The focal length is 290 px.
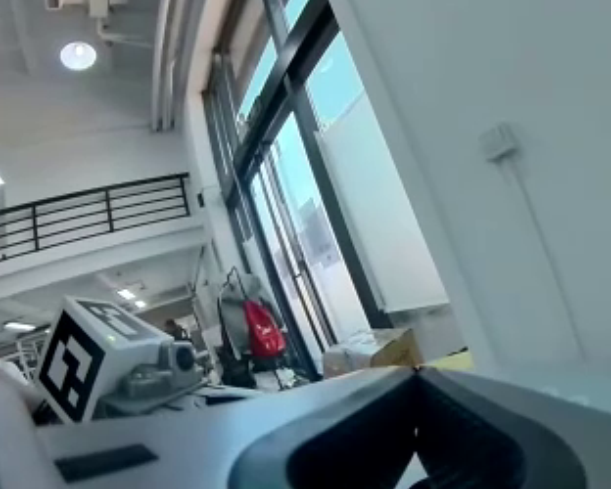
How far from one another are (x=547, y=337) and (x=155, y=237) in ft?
16.403

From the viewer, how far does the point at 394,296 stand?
5.410ft

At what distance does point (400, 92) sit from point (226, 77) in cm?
334.1

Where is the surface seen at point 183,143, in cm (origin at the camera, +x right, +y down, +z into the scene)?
(-215.5, -164.7, 514.7)

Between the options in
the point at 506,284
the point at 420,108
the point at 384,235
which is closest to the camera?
the point at 506,284

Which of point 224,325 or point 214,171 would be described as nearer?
point 224,325

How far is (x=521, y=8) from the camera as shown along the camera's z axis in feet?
1.464

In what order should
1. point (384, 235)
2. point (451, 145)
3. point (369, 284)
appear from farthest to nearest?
point (369, 284)
point (384, 235)
point (451, 145)

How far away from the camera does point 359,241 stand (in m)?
1.801

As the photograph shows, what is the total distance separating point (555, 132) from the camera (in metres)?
0.469

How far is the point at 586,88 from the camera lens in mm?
377

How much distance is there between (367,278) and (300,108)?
1214mm

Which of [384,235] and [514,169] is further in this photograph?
[384,235]

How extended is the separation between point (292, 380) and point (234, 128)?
2.772 metres

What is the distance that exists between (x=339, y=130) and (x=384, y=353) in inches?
49.41

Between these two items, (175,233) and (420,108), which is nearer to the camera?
(420,108)

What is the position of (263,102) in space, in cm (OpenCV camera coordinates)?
(-38.7, -111.4, 234.2)

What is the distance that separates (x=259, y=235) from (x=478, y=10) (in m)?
2.885

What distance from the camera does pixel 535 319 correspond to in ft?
2.038

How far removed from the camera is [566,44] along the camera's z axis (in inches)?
15.09

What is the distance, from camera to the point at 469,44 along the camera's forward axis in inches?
23.75

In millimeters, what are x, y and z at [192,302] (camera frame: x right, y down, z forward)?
(-1949, 973, 5339)

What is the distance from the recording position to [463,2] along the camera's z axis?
57.9 centimetres
